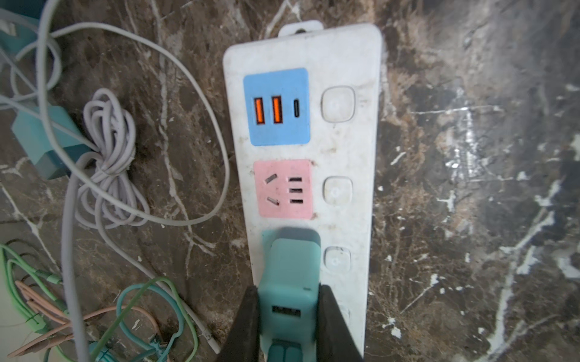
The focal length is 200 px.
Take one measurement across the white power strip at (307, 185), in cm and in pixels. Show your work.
True size: about 7.3 cm
Opposite edges: (240, 181), (373, 189)
Size in pixels = sqrt((373 - 240)^2 + (189 - 181)^2) = 133 px
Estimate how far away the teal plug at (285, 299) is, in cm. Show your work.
True size: about 2.3 cm
Opposite edges: (259, 299), (317, 301)
Size in pixels = sqrt((317 - 259)^2 + (301 - 299)^2) = 58 px
Distance = focal length * true size / size in pixels = 200 * 2.3 / 58 = 7.9 cm
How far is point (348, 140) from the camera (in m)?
0.100
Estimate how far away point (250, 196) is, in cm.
11.9
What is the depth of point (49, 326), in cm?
30.7
